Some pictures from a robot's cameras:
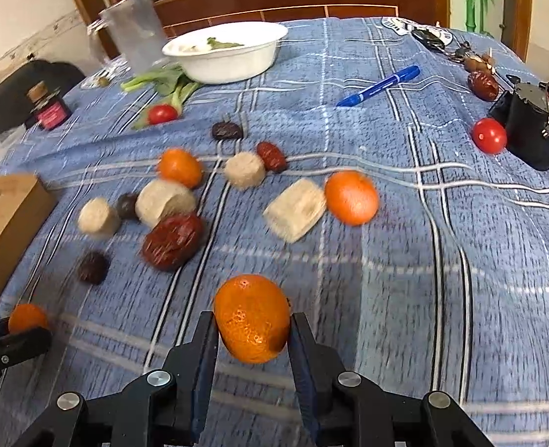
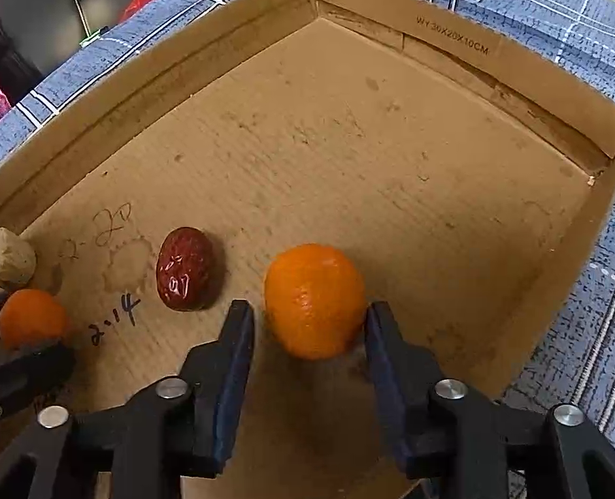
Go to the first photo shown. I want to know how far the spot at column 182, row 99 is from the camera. approximately 32.8 cm
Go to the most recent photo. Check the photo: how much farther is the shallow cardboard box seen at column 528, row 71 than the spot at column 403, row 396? approximately 6.7 cm
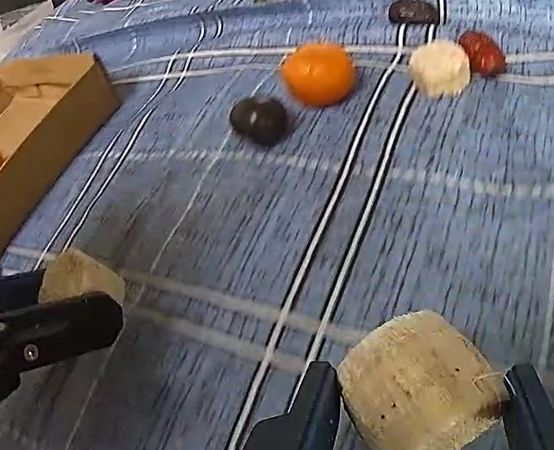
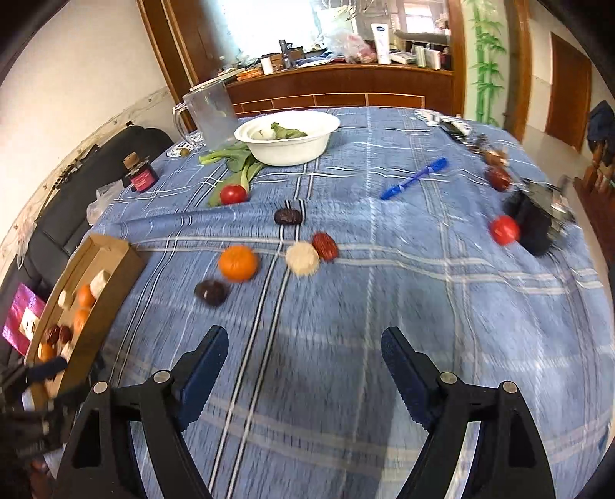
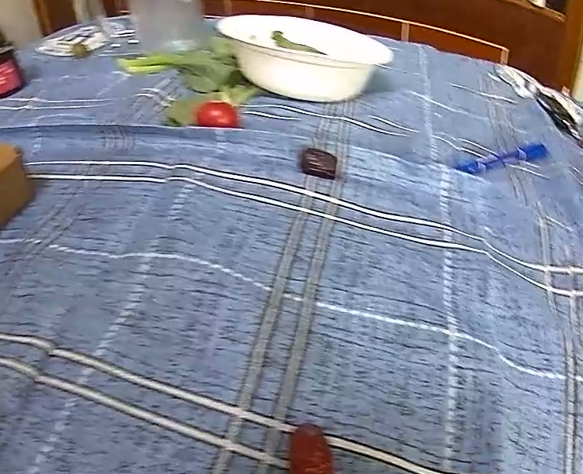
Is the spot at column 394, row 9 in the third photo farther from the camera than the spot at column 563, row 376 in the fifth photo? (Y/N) Y
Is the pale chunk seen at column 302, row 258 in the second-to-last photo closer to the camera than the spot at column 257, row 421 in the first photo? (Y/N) N
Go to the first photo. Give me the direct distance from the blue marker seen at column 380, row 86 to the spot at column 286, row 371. approximately 27.3 cm
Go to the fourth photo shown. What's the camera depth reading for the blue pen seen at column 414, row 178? approximately 24.8 cm
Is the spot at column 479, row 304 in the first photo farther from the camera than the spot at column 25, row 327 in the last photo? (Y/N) N
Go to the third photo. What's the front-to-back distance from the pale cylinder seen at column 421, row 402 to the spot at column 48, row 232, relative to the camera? approximately 17.1 cm
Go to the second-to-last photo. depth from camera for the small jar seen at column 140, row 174 approximately 38.7 cm
